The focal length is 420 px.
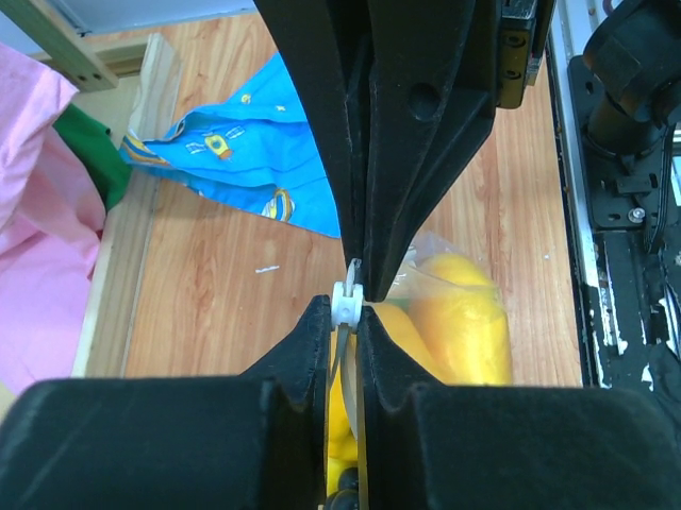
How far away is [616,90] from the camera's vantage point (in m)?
0.309

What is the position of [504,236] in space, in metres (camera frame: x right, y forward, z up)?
(0.151, 0.398, 0.021)

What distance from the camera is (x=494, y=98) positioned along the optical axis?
13.2 cm

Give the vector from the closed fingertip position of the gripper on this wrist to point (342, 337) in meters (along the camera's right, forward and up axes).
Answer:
(-0.001, -0.017, -0.006)

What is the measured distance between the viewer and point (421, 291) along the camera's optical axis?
0.251 metres

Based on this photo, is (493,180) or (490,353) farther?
(493,180)

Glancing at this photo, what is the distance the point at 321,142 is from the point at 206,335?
35.9 centimetres

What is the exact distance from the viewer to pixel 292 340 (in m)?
0.103

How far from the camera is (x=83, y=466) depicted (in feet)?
0.097

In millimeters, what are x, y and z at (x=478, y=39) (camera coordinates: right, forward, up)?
(33, 103, 55)

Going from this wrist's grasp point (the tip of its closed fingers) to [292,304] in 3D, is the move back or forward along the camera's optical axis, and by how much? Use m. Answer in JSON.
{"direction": "forward", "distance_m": 0.271}

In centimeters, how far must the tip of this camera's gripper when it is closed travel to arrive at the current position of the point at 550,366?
27.8

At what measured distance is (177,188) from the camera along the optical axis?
0.499 metres

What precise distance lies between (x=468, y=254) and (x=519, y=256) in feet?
0.152

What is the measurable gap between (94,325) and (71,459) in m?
0.435

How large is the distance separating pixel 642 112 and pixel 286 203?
328 millimetres

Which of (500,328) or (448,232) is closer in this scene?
(500,328)

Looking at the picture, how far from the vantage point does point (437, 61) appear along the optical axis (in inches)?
3.35

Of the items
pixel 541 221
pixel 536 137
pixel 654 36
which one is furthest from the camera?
pixel 536 137

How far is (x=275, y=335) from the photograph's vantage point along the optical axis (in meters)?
0.413

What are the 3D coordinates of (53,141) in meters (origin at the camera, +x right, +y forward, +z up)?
(-0.237, 0.331, 0.095)

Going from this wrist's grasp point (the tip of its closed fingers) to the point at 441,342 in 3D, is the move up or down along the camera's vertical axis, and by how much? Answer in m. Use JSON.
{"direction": "down", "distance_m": 0.029}

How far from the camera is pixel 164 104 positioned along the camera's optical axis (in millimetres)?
524

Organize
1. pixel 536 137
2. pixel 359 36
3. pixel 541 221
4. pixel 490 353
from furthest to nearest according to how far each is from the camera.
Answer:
pixel 536 137 → pixel 541 221 → pixel 490 353 → pixel 359 36

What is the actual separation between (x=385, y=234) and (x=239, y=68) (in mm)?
507

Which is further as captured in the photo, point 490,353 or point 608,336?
point 608,336

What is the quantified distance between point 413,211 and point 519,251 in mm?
288
